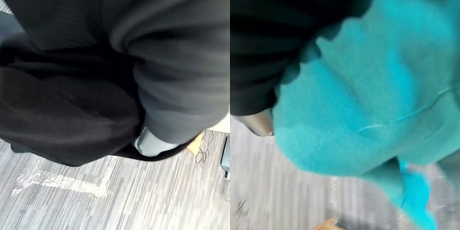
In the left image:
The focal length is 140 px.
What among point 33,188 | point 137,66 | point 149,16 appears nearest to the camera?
point 149,16

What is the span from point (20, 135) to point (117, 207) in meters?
0.961

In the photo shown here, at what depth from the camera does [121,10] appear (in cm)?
6.6

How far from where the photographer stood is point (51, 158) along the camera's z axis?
125mm

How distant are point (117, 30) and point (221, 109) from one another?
71mm

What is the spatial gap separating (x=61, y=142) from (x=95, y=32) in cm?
7.9

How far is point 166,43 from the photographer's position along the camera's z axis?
2.44 inches

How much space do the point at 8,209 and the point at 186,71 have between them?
75.5 cm

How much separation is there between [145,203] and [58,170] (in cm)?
72.3

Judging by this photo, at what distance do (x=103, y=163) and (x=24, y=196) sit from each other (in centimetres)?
39.7

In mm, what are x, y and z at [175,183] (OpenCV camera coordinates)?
(548, 619, 1298)

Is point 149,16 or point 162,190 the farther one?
point 162,190

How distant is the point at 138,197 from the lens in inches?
39.13

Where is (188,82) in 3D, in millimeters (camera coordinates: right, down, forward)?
(35, -16, 71)

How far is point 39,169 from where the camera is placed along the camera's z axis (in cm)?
61.5

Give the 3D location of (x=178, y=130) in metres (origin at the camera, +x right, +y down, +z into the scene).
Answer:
(0.041, 0.010, 0.095)

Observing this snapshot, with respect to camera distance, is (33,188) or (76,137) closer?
(76,137)

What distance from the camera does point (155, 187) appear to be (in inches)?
43.74

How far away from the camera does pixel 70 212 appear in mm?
703

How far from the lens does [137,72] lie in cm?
8.4

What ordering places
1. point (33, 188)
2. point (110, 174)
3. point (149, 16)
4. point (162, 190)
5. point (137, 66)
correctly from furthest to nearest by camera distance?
1. point (162, 190)
2. point (110, 174)
3. point (33, 188)
4. point (137, 66)
5. point (149, 16)

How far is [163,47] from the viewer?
0.208 ft

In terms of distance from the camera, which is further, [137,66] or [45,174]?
[45,174]
